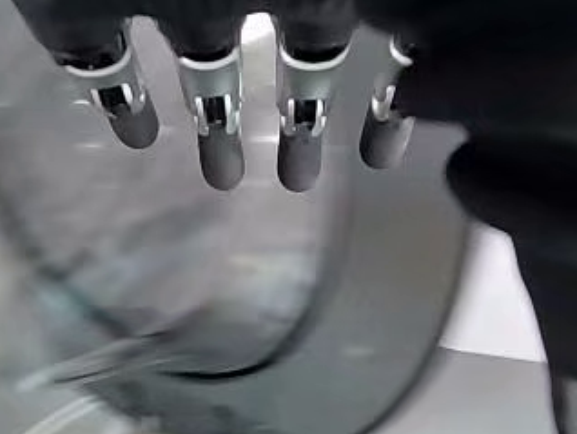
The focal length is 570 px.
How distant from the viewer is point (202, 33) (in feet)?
0.304

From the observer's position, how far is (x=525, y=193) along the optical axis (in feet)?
0.219

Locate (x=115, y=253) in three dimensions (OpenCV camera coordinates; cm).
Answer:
(-8.3, 1.8, 26.6)

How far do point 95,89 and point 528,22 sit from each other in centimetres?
10.3

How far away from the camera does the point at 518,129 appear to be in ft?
0.207

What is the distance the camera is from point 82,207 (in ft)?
0.836

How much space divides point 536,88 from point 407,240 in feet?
0.444

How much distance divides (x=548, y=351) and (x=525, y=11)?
43 millimetres

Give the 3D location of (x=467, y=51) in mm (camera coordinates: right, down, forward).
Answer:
(20, -18, 65)

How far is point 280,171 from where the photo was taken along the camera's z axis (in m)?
0.178

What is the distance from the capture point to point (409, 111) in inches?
3.12

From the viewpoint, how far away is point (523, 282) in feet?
0.238

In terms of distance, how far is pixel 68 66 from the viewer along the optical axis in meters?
0.115

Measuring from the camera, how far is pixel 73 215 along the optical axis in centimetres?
26.0

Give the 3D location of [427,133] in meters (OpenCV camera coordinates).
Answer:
(0.037, -0.022, 0.152)
